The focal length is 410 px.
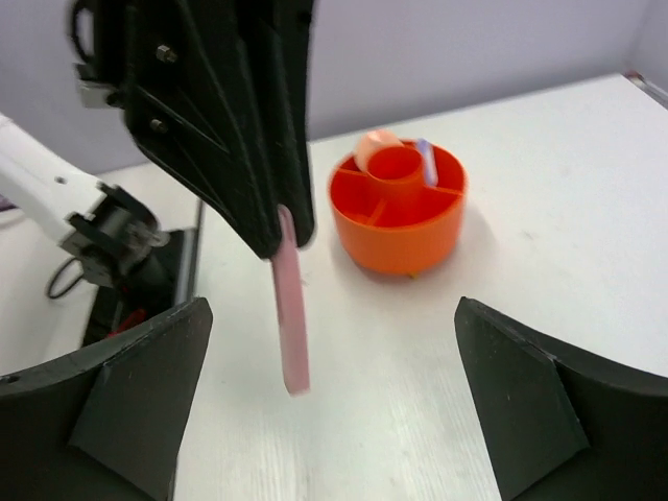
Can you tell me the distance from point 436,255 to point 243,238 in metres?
0.331

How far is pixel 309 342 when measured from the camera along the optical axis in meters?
0.449

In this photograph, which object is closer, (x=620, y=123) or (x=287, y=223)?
(x=287, y=223)

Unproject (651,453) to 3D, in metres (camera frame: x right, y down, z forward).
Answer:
(0.045, 0.029, 0.057)

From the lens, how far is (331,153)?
653mm

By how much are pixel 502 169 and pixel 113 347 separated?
56.8 centimetres

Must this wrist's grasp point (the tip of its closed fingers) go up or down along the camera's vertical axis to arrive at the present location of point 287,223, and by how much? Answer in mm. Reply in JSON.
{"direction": "up", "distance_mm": 30}

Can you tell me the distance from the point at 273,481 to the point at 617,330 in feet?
1.155

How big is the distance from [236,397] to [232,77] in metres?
0.353

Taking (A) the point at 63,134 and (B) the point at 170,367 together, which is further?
(A) the point at 63,134

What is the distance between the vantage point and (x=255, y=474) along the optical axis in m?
0.362

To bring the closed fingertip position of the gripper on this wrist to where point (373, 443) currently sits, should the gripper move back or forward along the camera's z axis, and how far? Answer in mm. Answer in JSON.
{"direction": "forward", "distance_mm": 215}

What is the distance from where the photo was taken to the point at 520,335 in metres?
0.101

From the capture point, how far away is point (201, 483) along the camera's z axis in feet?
1.194

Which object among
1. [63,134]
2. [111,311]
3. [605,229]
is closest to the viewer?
[605,229]

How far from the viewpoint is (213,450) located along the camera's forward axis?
1.252ft

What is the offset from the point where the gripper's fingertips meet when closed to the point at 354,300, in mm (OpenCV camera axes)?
(27, 37, 318)

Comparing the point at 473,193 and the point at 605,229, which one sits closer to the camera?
the point at 605,229

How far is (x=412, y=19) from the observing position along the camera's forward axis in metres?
0.605

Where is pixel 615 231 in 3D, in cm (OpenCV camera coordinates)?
(32.8, -2.0, 46.9)

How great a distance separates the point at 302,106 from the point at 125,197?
0.346m

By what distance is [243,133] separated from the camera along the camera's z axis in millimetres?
134

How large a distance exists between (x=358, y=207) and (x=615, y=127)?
414 millimetres

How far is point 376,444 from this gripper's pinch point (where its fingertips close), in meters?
0.266

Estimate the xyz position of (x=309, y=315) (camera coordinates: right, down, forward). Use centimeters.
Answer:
(-2.3, 7.5, 46.3)

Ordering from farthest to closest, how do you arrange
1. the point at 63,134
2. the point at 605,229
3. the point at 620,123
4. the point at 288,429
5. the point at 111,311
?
the point at 63,134
the point at 620,123
the point at 111,311
the point at 605,229
the point at 288,429

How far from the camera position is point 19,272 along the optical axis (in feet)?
1.935
